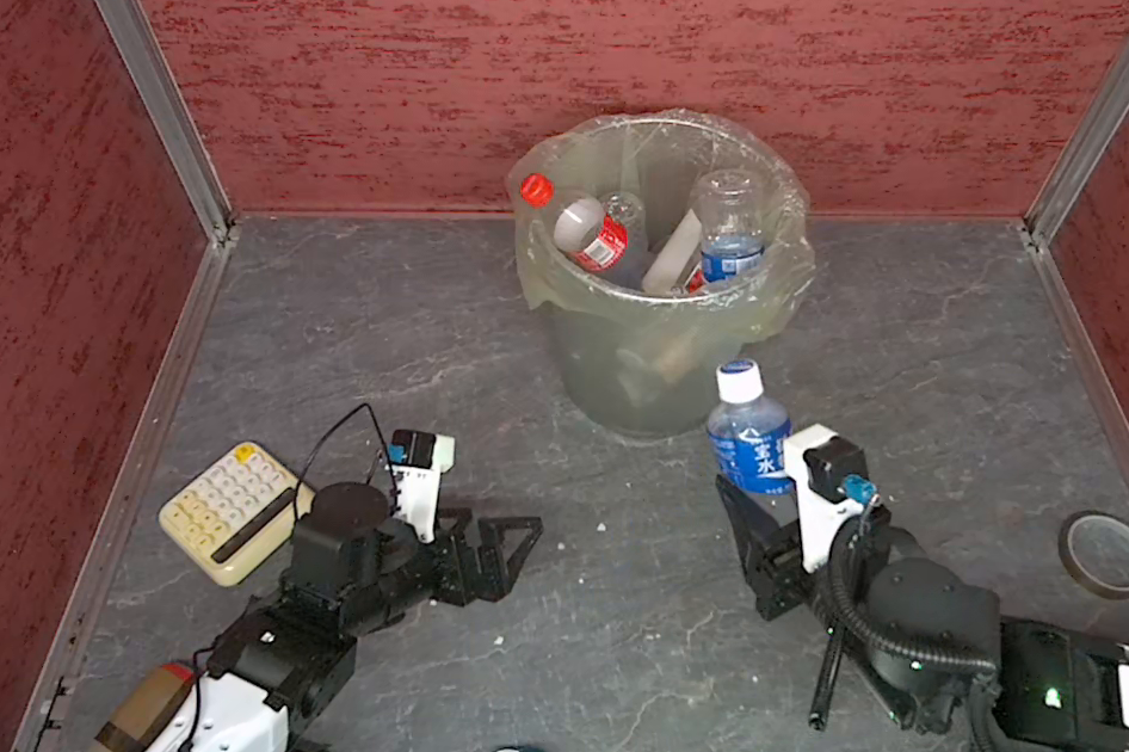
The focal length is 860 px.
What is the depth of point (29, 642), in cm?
87.7
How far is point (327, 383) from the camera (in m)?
1.067
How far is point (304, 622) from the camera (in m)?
0.645
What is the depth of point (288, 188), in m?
1.248
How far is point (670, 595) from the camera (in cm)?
90.1
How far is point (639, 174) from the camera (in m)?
0.979
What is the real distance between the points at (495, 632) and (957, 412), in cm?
59.8
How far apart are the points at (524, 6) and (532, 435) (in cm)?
50.0
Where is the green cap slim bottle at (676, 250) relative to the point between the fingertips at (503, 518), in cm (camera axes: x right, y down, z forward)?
17.7, -26.3, 12.8
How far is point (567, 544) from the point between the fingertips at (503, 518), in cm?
13.8
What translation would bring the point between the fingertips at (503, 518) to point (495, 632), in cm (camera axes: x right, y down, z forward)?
-1.3, 12.7, 5.1
